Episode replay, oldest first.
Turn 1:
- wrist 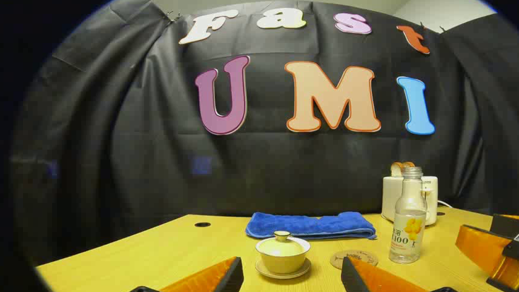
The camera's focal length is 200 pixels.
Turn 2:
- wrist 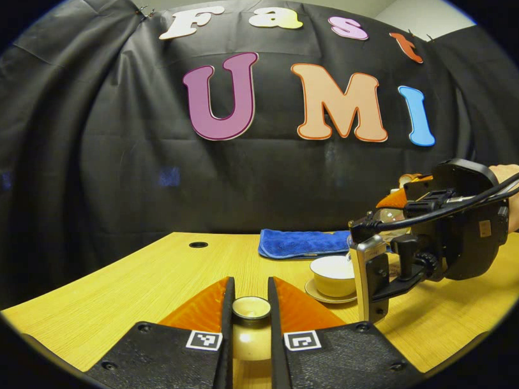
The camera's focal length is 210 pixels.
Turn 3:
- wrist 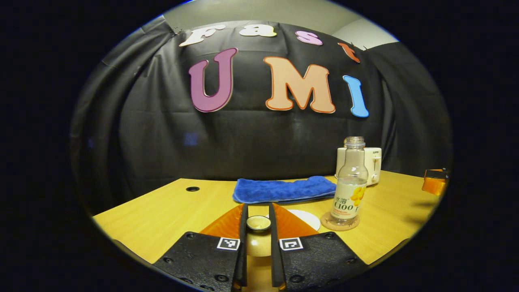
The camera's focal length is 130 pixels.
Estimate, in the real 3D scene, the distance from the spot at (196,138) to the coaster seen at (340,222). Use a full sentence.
Going straight from the spot at (196,138) to the coaster seen at (340,222) covers 58.7 centimeters.

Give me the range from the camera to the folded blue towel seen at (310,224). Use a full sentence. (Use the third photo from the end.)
The range from the camera to the folded blue towel seen at (310,224) is 44.2 centimeters.

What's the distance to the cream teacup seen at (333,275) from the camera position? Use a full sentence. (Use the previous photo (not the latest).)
Looking through the camera, the cream teacup seen at (333,275) is about 24.2 centimeters away.

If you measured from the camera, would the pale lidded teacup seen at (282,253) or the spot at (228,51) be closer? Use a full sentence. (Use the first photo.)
Between the pale lidded teacup seen at (282,253) and the spot at (228,51), the one more in the foreground is the pale lidded teacup seen at (282,253).

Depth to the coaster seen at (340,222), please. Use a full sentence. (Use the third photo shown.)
Relative to the camera, the coaster seen at (340,222) sits at a depth of 17.4 centimeters.

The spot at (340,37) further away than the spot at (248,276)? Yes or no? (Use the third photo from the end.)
Yes.

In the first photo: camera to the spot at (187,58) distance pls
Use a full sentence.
The distance from the camera to the spot at (187,58) is 80.8 centimeters.

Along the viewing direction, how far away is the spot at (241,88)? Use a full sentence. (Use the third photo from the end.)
The camera sees the spot at (241,88) at a depth of 62.0 centimeters.

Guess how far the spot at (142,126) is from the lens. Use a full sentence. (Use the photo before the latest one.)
From where the picture was taken, the spot at (142,126) is about 59.9 centimeters away.

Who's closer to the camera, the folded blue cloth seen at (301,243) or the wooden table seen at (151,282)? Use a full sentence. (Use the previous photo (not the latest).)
The folded blue cloth seen at (301,243) and the wooden table seen at (151,282) differ in depth, and the closer of them is the wooden table.

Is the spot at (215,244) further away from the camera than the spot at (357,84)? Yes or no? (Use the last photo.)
No.

